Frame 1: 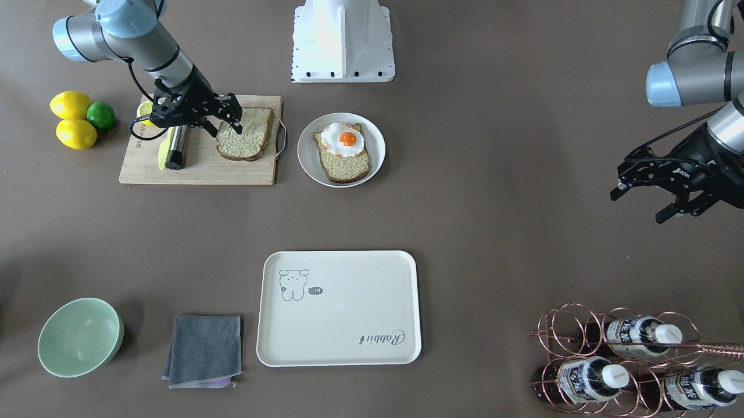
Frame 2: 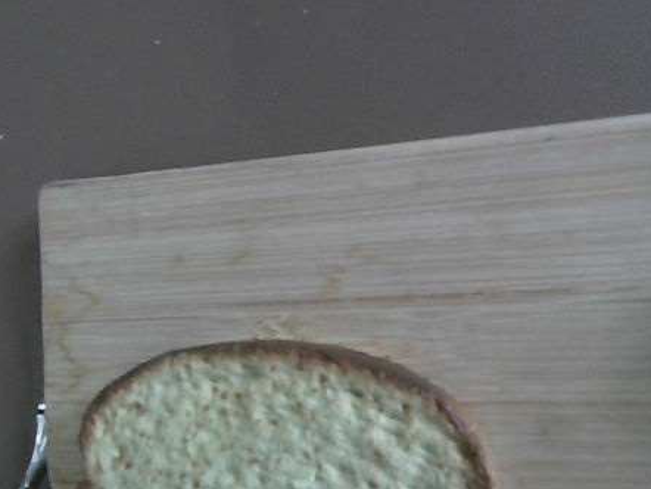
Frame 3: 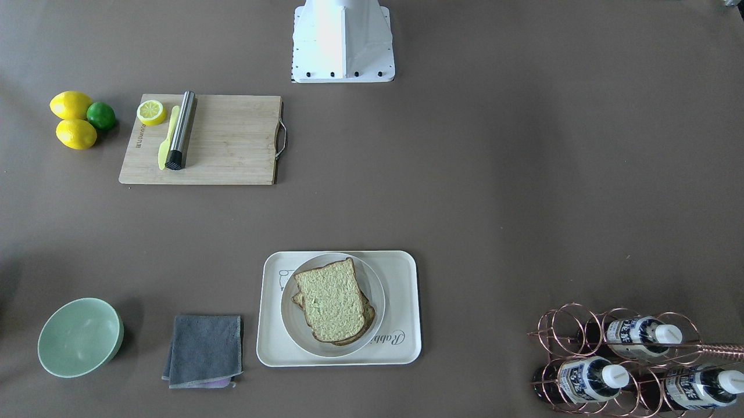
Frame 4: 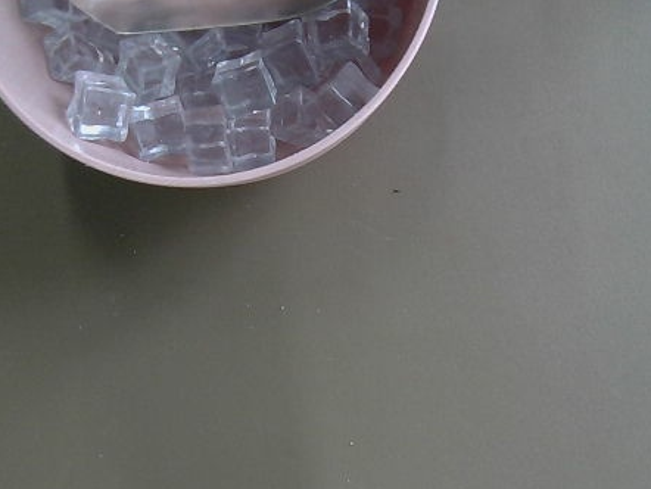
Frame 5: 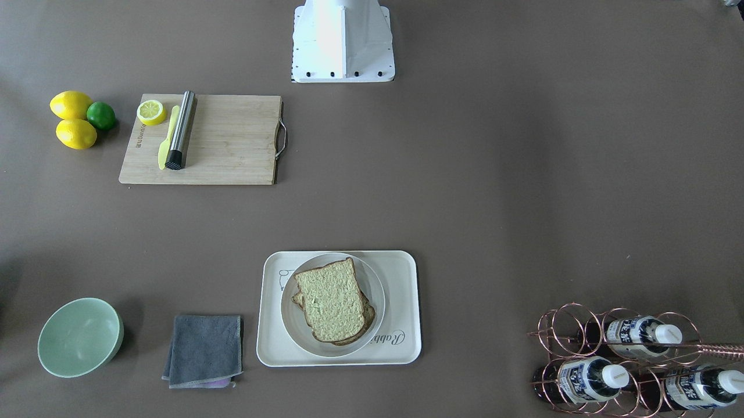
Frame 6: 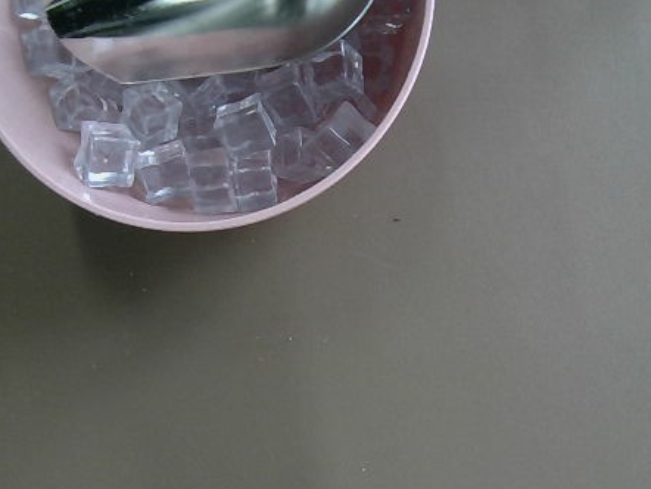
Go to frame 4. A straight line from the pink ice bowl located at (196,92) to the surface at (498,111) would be 15.2 cm long.
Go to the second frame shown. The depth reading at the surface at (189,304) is 18.5 cm.
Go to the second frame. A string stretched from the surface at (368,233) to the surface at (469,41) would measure 6.0 cm.
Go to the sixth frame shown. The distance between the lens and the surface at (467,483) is 34.2 cm.
